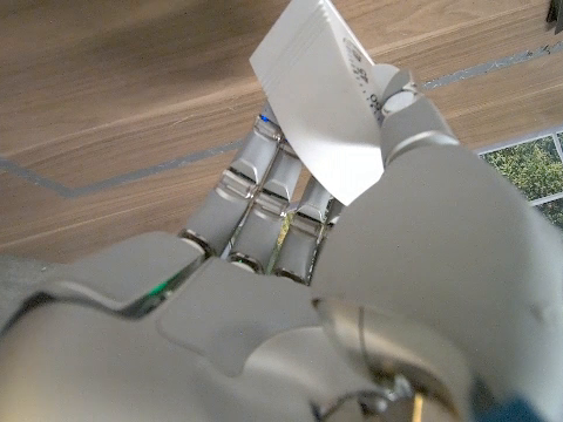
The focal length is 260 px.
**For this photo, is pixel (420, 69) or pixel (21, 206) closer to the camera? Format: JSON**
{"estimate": "pixel (420, 69)"}

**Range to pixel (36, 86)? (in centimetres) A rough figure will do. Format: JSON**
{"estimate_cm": 23}

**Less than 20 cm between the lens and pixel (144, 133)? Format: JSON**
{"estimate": false}

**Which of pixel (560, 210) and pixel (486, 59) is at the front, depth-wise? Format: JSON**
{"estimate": "pixel (486, 59)"}

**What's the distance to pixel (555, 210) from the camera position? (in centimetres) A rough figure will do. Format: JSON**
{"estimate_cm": 54}

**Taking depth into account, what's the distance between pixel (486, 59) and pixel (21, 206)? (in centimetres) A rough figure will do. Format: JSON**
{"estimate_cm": 63}

